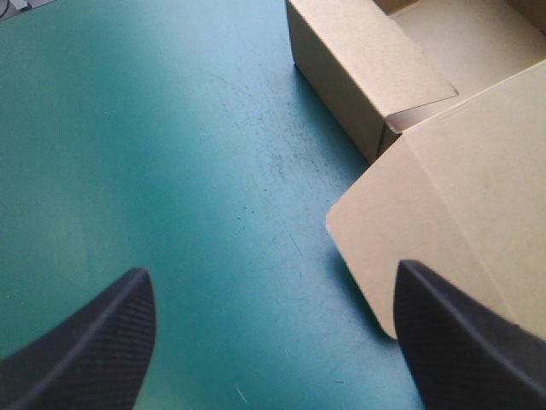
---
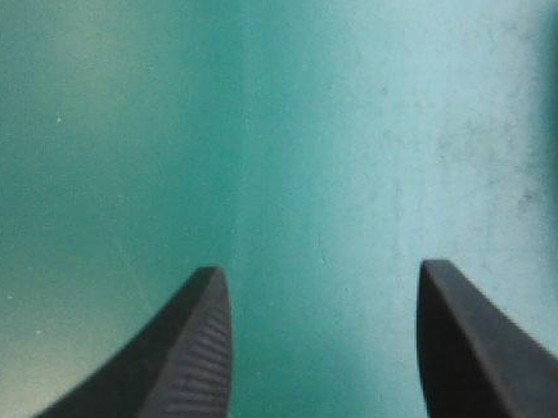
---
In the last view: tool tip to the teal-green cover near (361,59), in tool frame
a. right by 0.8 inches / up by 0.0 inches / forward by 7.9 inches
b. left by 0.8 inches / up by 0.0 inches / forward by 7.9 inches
a
